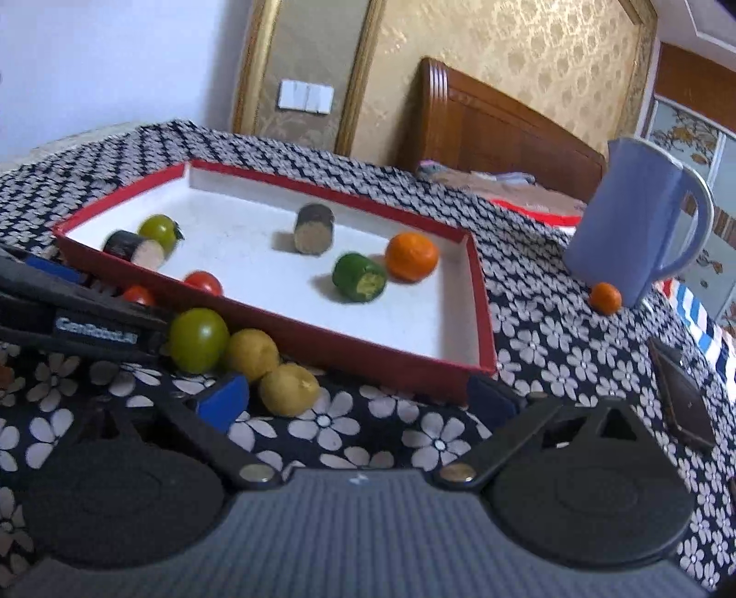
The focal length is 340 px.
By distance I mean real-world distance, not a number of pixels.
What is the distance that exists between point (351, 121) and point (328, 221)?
0.940 metres

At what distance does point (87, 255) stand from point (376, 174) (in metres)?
0.484

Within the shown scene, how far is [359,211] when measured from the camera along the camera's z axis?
1.090 ft

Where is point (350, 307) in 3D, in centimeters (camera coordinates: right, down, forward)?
(-0.4, 1.1, 24.0)

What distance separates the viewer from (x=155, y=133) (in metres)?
0.586

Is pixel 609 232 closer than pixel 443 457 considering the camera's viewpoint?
No

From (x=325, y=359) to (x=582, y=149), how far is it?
2.308 m

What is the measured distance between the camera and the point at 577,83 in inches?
57.39

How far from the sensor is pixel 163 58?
73.1cm

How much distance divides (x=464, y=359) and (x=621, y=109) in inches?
114.43

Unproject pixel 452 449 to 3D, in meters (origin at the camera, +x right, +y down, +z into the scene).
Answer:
(0.049, 0.081, 0.157)

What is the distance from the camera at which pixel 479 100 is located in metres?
1.200

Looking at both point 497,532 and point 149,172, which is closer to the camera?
point 497,532

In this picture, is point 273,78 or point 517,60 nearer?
point 273,78

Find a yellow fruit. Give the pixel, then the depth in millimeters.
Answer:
(288, 389), 150 millimeters

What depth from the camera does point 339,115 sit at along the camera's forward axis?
41.02 inches

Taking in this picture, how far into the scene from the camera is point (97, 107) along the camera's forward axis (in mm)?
688

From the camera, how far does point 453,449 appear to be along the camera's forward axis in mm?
157
